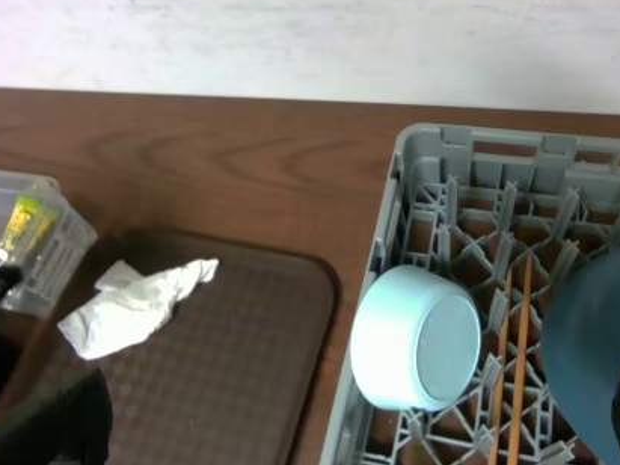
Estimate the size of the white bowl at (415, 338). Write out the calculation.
Real span ≈ 10.3 cm
Edges: (413, 406), (417, 269)
Span in pixels = √((417 - 413)² + (406 - 269)²) = 137 px
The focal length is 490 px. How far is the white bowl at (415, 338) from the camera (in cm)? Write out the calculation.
Distance from the camera = focal length · real span / span in pixels = 490 · 10.3 / 137 = 36.8 cm
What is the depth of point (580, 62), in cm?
52.9
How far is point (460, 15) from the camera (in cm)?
50.9
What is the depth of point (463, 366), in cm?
38.8
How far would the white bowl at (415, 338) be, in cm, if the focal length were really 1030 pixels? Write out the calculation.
Distance from the camera = focal length · real span / span in pixels = 1030 · 10.3 / 137 = 77.4 cm
